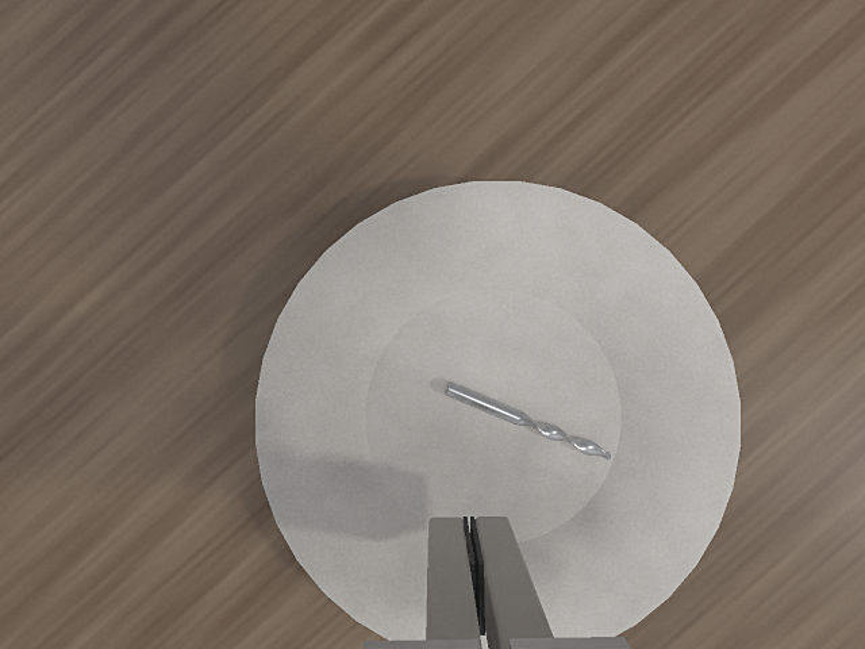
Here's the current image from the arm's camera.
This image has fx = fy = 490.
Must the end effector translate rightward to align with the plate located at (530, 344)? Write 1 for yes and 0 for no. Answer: 1
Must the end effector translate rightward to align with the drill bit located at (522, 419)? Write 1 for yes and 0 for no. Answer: 1
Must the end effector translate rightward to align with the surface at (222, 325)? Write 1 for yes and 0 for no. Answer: 0
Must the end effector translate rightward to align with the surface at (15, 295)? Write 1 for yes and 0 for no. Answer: 0
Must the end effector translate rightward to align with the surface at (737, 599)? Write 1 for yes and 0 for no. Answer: 1
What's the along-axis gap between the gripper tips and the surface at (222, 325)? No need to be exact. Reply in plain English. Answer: The forward offset of the surface at (222, 325) from the gripper's fingertips along the approach axis is 3 cm.
